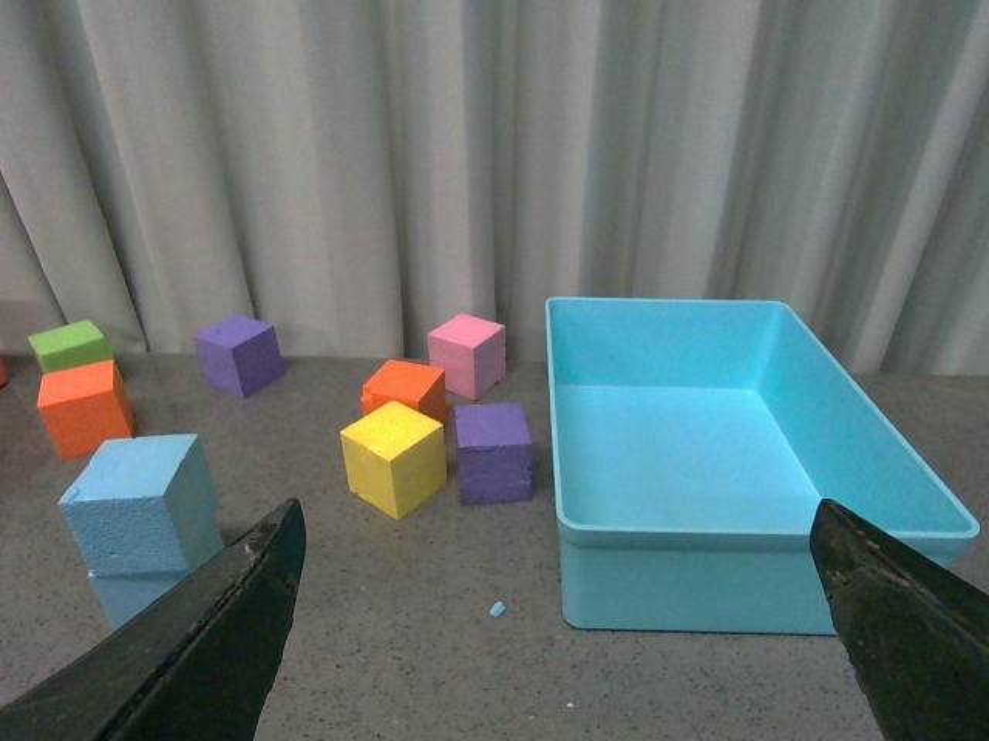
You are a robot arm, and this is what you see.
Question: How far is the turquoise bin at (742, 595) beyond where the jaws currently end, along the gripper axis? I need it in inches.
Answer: 7.1

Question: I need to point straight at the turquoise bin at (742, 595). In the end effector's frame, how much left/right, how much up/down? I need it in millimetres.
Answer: right: 141 and down: 230

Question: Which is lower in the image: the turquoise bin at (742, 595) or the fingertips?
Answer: the turquoise bin at (742, 595)

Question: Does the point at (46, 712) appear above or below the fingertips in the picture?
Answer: below

